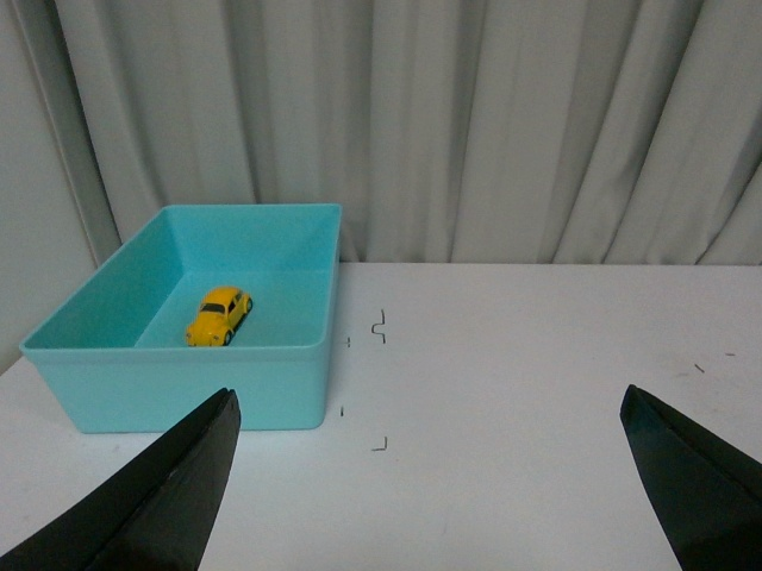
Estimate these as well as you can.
### Along the gripper's forward direction, how far do the fingertips have left to the yellow beetle toy at (x=220, y=314)? Answer in cm.
Roughly 34.5 cm.

### For the yellow beetle toy at (x=220, y=314), what's the left/right correction for the gripper? Answer in cm.
17.7 cm left.

